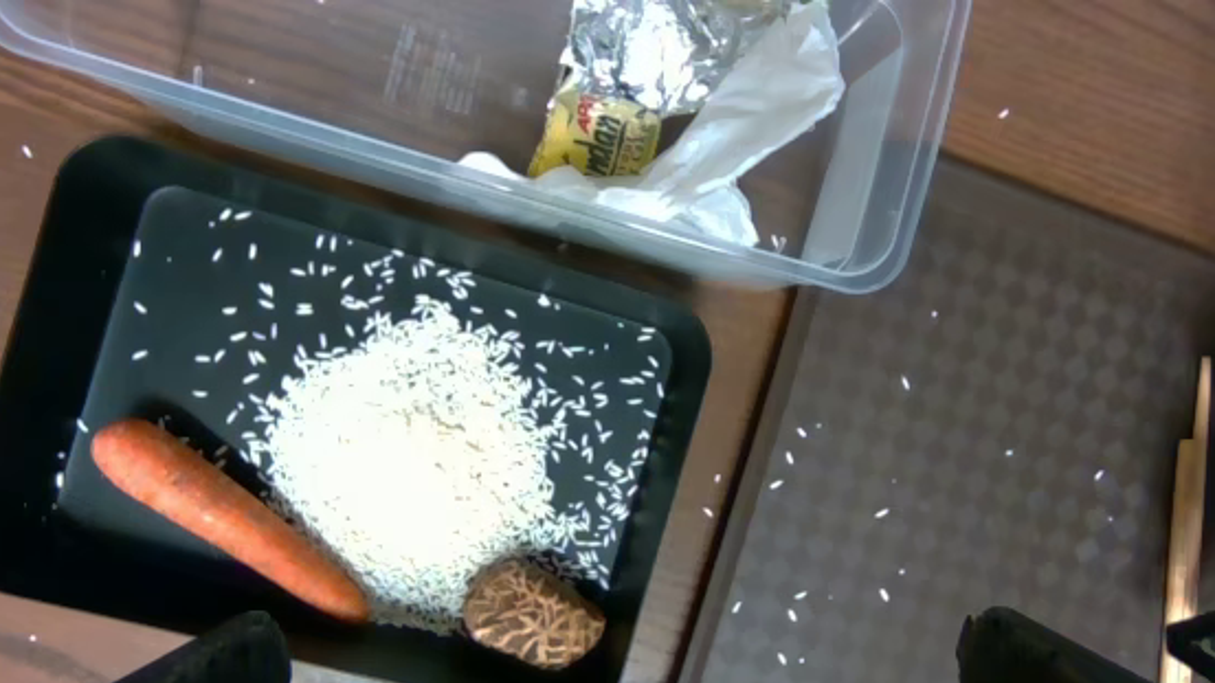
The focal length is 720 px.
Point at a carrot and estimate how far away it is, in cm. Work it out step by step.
Location: (161, 473)
Edges: (96, 433), (364, 594)
Size in pixels = sqrt((364 - 96)**2 + (594 - 433)**2) = 313 px
Physical size ~ 12.9 cm
Distance from the camera = focal length * physical size / size in pixels = 720 * 12.9 / 313 = 29.7 cm
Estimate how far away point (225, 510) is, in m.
0.305
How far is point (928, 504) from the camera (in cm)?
36.0
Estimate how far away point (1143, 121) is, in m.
0.373
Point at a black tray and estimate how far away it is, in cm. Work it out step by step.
Location: (62, 545)
Edges: (8, 347), (660, 537)
Size in pixels = sqrt((660 - 8)**2 + (537 - 347)**2) = 679 px
Physical size ~ 28.0 cm
Distance from the camera = focal length * physical size / size in pixels = 720 * 28.0 / 679 = 29.7 cm
